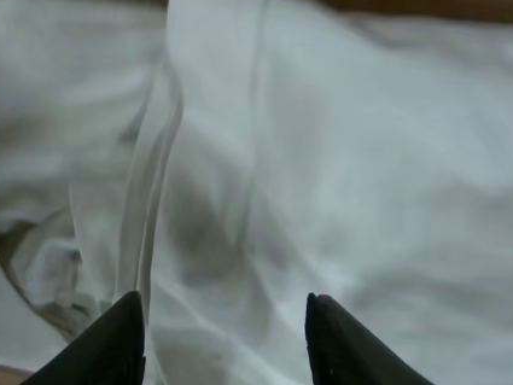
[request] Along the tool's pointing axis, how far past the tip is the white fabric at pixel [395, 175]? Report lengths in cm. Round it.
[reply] 4 centimeters
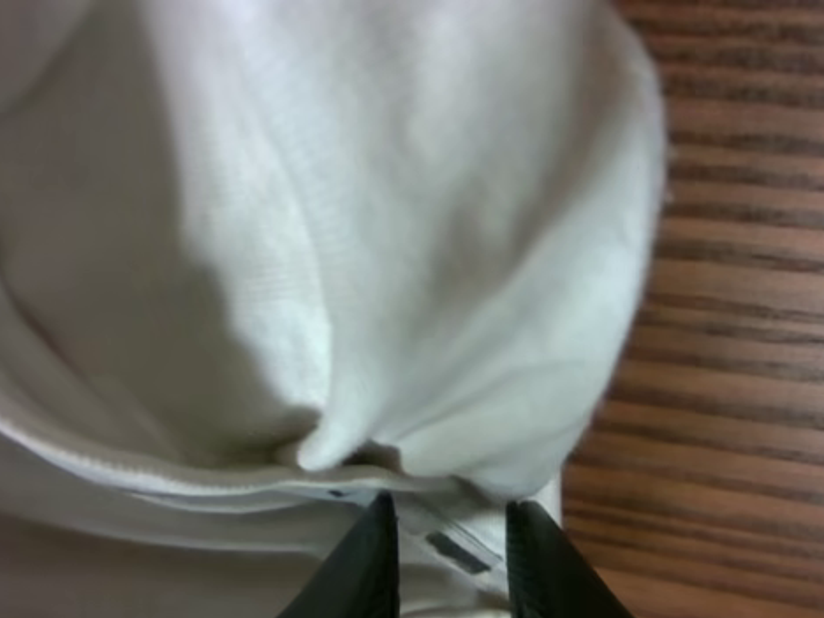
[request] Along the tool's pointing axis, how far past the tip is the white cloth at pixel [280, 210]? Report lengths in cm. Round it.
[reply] 1 centimeter
